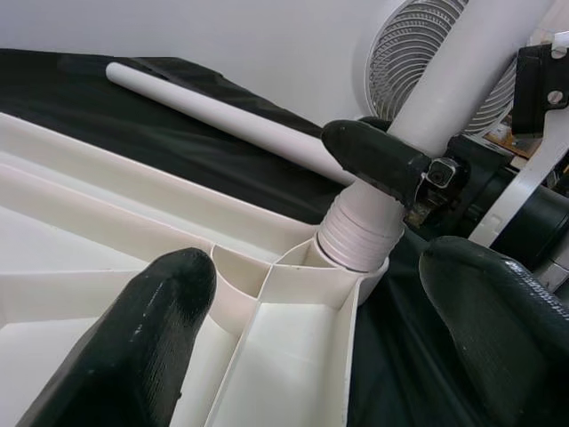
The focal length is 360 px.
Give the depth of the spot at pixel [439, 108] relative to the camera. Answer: 7.4 in
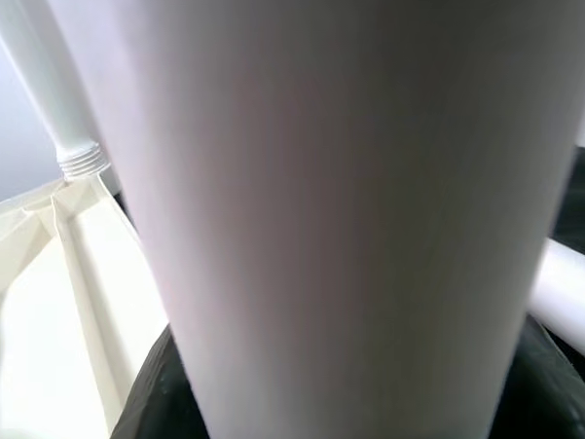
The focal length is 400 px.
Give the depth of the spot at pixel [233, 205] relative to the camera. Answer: 1.8 in
